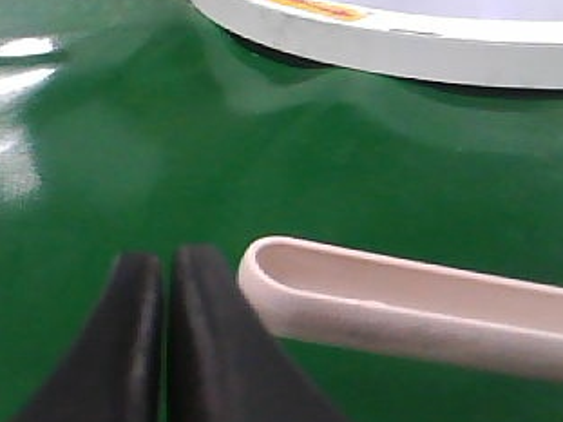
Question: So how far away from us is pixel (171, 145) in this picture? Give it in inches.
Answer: 21 inches

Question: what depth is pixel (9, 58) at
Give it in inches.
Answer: 26 inches

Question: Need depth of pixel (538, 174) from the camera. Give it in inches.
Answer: 20 inches

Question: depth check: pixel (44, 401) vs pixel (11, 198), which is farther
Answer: pixel (11, 198)

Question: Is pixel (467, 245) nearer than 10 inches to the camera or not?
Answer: nope

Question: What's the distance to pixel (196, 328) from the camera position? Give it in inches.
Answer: 4 inches

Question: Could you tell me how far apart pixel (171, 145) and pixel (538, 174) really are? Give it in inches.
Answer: 8 inches

